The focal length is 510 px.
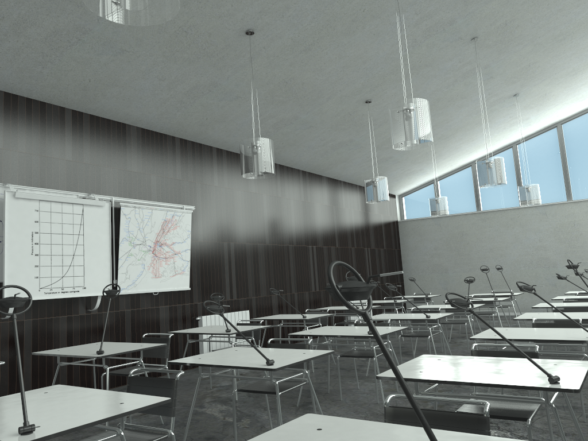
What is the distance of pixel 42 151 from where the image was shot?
5572 millimetres

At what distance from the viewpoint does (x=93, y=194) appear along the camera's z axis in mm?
5903

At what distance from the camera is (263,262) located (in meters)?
8.60

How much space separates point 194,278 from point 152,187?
1417 mm

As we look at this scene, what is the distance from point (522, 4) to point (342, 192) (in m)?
5.44

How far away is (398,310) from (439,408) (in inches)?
347

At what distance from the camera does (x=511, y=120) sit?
10.9m

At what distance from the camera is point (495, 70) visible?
27.4ft

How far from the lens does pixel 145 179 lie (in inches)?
264

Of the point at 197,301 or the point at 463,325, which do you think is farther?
the point at 463,325

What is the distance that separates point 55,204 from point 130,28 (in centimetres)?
197

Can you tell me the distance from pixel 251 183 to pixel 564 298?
4971 mm

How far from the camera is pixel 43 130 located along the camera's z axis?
18.4 ft

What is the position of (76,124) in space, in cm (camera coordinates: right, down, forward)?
(-256, -113, 597)

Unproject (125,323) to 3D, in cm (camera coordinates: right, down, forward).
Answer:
(-204, 125, 618)

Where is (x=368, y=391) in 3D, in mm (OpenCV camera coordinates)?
(752, 1714, 5109)

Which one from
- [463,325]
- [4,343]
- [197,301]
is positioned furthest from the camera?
[463,325]

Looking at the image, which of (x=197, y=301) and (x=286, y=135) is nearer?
(x=197, y=301)

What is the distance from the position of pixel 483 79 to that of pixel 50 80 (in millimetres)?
6633

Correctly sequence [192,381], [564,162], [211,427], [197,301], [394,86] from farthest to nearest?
[564,162] → [394,86] → [197,301] → [192,381] → [211,427]

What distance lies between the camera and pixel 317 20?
5800 mm

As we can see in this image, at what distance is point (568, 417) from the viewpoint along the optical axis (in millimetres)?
3880

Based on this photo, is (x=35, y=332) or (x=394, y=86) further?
(x=394, y=86)
